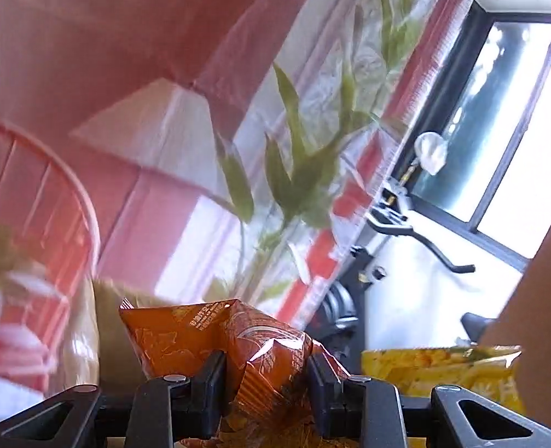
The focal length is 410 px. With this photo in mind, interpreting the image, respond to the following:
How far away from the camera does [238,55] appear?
1.792 ft

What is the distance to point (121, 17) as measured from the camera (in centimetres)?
43.3

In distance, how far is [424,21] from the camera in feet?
2.407

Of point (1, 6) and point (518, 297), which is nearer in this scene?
point (1, 6)

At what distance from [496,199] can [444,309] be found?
578mm

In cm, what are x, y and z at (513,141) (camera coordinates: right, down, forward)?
(107.6, -39.9, 161.4)

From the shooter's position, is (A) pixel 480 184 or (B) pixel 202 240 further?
(A) pixel 480 184

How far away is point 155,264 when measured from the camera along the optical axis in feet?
2.000

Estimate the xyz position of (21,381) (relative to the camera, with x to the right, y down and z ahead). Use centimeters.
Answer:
(-39.3, 23.3, 50.9)

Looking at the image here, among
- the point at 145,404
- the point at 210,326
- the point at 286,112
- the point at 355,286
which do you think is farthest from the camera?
the point at 355,286

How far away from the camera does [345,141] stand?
731 millimetres

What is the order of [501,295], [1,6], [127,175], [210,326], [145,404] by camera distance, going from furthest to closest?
[501,295], [127,175], [1,6], [210,326], [145,404]

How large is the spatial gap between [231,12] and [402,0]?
0.370 meters

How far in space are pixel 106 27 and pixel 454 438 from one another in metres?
0.518

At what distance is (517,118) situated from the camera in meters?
1.662

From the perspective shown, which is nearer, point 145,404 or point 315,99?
point 145,404

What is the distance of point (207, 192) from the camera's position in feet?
2.011

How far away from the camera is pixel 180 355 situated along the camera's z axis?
0.458 feet

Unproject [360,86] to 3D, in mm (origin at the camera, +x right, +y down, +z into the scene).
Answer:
(153, -251, 703)

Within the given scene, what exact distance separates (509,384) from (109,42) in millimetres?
540

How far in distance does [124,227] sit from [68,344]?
31.8cm

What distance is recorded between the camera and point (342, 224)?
821mm

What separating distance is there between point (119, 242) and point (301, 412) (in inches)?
19.43
